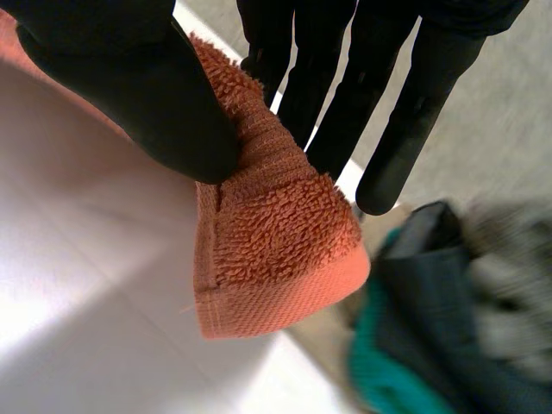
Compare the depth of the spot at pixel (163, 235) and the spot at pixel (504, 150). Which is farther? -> the spot at pixel (504, 150)
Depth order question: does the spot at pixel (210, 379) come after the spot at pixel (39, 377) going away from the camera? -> yes
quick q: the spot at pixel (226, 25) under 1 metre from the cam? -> yes
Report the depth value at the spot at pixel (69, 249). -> 0.218 metres
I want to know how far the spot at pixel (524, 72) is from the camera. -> 0.524 metres
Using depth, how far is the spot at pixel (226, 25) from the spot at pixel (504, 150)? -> 0.572 metres
